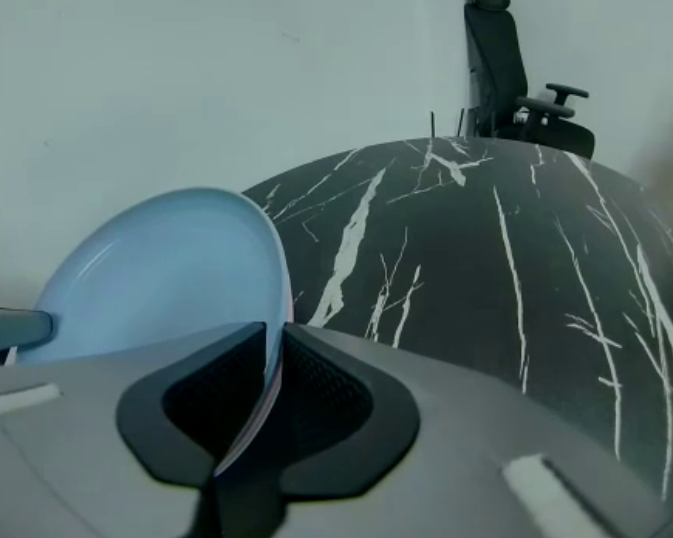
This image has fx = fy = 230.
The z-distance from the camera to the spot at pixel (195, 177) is 23.8 cm.
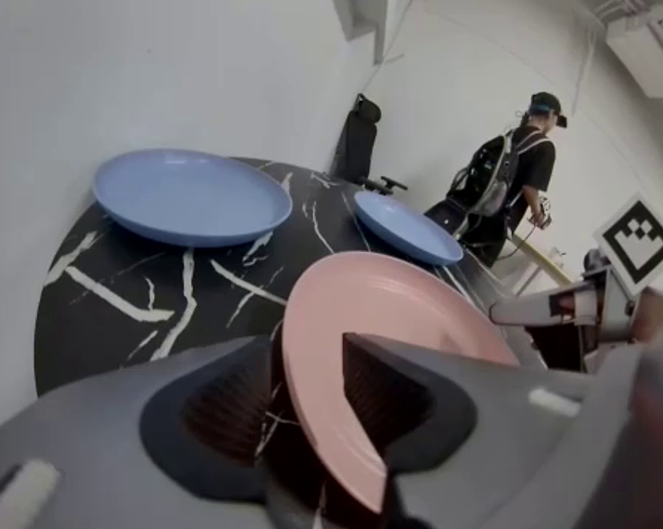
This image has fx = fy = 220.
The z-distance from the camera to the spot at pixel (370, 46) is 88.4 cm.
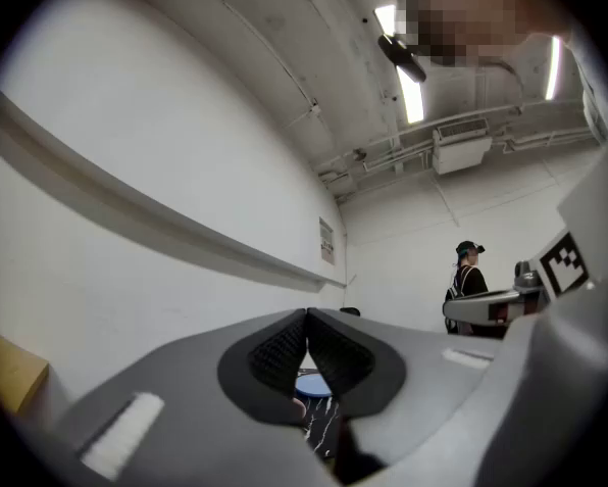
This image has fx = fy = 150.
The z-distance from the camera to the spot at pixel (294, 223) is 131.1 cm.
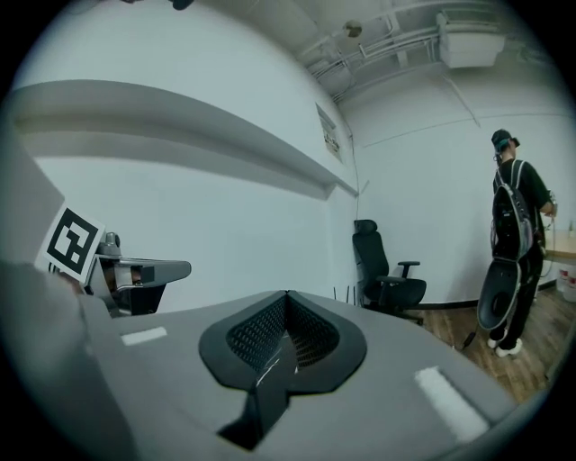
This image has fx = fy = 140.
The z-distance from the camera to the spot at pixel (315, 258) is 91.2 cm.
